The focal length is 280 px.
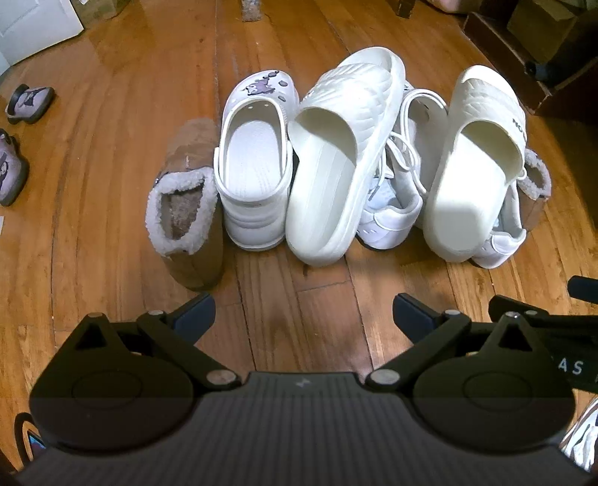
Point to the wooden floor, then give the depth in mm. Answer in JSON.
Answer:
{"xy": [112, 187], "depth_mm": 357}

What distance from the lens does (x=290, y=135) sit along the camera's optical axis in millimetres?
284

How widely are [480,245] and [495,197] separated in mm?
60

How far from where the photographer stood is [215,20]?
492 mm

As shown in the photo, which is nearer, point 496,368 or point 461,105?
point 496,368

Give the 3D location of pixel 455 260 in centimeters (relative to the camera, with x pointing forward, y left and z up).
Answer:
(28.4, -17.4, -3.0)

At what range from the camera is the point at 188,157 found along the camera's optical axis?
300mm

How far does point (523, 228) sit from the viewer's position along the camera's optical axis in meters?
0.32

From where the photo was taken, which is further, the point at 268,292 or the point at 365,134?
the point at 268,292

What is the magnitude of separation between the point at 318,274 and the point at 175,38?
1.989 ft

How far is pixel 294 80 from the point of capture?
0.43 m

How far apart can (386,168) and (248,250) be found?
183mm

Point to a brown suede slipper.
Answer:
(191,213)

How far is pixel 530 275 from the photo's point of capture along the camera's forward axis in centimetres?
34.2

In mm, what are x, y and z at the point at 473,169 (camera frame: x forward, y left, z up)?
(271, -195, 74)

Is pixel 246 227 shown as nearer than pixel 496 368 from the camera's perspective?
No

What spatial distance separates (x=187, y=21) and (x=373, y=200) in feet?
2.13

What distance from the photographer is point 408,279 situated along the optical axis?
335mm

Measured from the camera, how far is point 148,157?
1.224 feet

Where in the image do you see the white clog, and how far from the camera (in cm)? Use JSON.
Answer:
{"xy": [254, 165], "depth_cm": 28.8}
